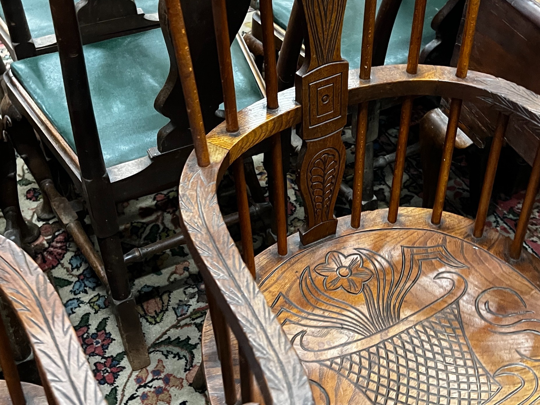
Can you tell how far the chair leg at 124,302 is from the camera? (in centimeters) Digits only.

161.1

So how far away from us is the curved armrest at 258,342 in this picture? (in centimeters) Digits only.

96.8

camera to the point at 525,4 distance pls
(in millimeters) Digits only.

1388

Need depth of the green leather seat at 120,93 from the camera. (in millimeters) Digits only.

1537

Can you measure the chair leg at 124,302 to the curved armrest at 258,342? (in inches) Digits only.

27.3

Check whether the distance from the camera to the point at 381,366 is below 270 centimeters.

Yep.

